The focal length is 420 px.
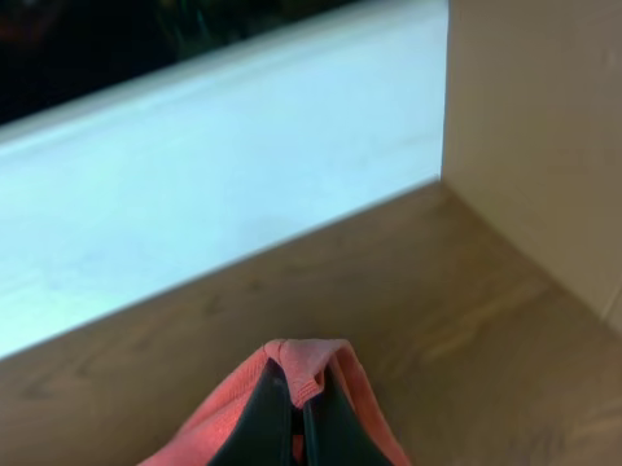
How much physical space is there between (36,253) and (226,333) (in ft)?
1.092

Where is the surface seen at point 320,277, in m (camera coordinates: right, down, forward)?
(0.017, 0.083, 0.785)

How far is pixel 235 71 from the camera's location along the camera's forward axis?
60.0 centimetres

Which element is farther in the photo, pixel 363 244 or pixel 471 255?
pixel 363 244

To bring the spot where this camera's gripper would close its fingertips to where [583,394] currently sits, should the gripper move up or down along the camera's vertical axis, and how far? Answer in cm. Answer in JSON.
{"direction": "down", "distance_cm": 18.1}

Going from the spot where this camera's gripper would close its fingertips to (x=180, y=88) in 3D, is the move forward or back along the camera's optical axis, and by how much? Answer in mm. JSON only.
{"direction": "forward", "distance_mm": 489}

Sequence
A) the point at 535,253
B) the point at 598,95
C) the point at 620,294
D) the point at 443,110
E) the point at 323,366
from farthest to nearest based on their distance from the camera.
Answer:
the point at 443,110 → the point at 535,253 → the point at 620,294 → the point at 598,95 → the point at 323,366

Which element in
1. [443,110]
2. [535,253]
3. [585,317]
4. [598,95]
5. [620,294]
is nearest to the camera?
[598,95]

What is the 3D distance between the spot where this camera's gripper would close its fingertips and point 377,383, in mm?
574

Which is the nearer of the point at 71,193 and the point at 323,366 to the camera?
the point at 323,366

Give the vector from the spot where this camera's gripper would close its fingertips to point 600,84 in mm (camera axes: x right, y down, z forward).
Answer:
(339, -206, 400)

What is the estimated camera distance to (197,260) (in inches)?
31.07

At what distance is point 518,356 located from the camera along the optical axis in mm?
619

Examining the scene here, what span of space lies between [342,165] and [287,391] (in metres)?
0.730

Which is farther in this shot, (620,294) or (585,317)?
(585,317)

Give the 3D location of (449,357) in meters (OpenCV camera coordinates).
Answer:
(0.206, 0.187, 0.636)

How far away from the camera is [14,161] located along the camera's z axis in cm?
55.7

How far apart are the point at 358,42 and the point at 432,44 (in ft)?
0.459

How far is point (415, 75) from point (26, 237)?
0.683m

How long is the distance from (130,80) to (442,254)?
59.8 cm

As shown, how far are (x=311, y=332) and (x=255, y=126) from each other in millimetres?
351

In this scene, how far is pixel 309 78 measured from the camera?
651 mm

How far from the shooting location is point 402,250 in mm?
797

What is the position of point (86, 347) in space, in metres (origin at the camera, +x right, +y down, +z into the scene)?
(-0.417, 0.213, 0.760)

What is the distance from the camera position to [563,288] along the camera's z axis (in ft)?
2.247

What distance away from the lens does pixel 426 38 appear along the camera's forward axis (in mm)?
685

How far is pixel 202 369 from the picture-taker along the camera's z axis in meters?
0.689
